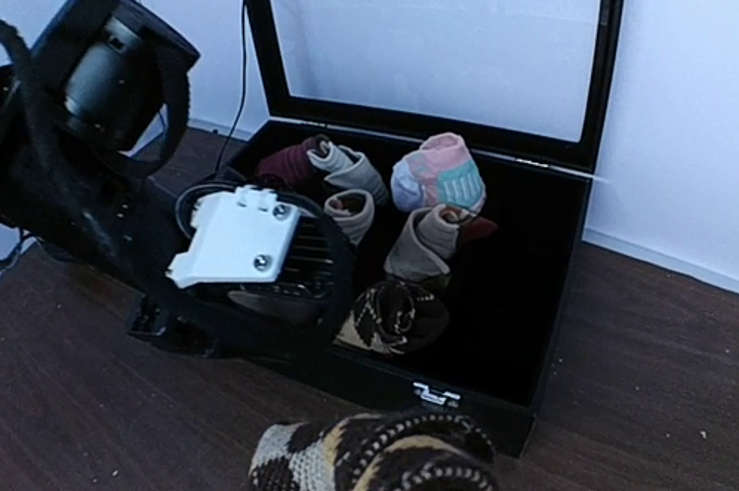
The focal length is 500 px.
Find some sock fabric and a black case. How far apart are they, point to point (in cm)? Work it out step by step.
Sock fabric: at (437, 173), depth ≈ 40.4 cm
Black case: at (486, 368), depth ≈ 34.5 cm
Gap across the image ≈ 14.9 cm
Depth gap = 40.4 - 34.5 = 5.9 cm
Total distance = √(gap across the image² + depth gap²) = √(14.9² + 5.9²) = 16.0 cm
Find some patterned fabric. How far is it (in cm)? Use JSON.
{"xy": [400, 484], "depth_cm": 7.3}
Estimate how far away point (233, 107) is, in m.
0.665
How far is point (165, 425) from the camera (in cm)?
37.9
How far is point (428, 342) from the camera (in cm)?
33.1
